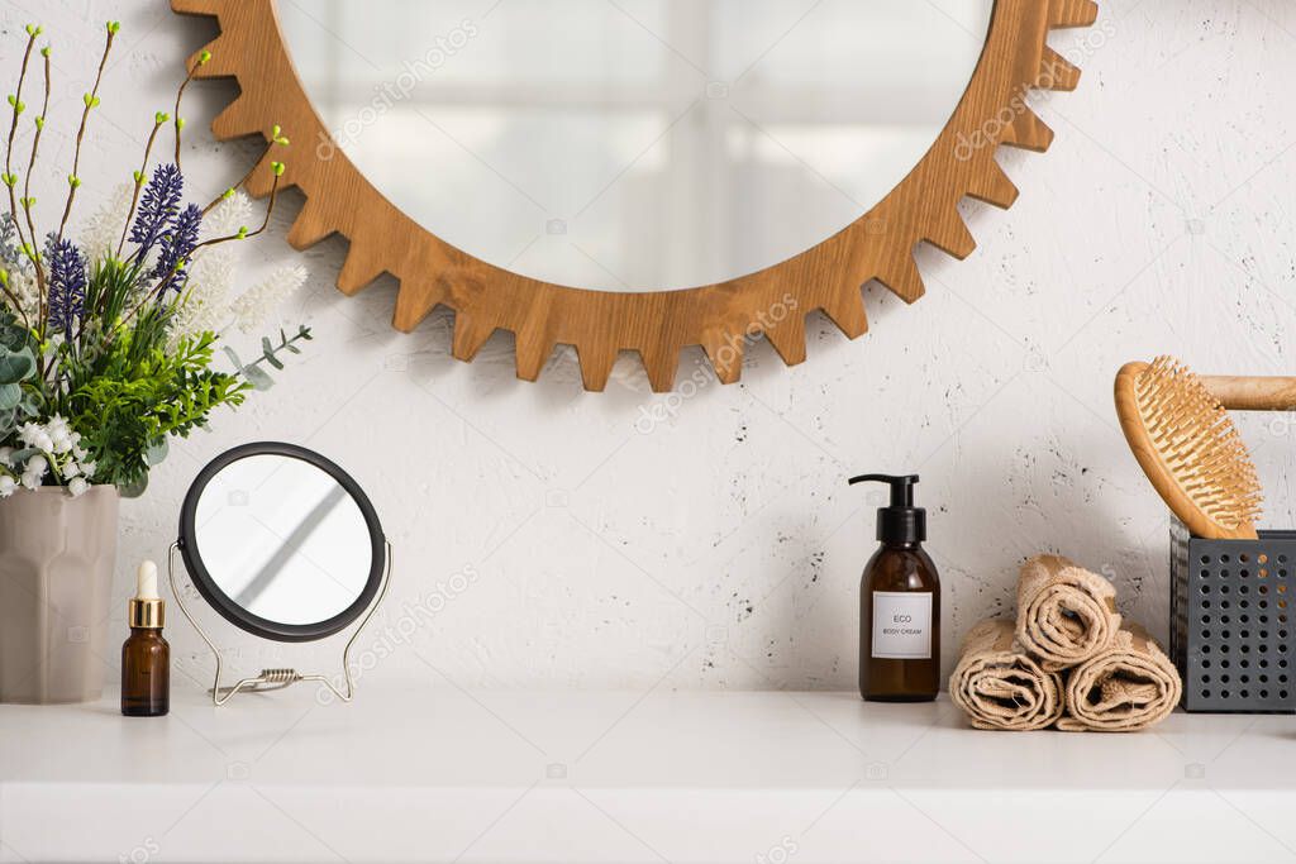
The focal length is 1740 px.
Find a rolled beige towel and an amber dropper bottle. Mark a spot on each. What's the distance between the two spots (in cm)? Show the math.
Rolled beige towel: at (1123, 687), depth ~ 108.2 cm
Amber dropper bottle: at (146, 650), depth ~ 109.2 cm
Offset in the image plane ~ 61.2 cm
Depth offset = 109.2 - 108.2 = 1.0 cm
Total distance = sqrt(offset in the image plane**2 + depth offset**2) = sqrt(61.2**2 + 1.0**2) = 61.2 cm
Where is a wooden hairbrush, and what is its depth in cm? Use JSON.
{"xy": [1197, 442], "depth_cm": 115.5}
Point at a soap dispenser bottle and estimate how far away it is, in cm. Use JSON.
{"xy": [900, 604], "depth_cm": 115.4}
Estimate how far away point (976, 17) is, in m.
1.219
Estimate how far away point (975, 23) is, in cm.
121.9
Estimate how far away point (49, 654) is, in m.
1.116
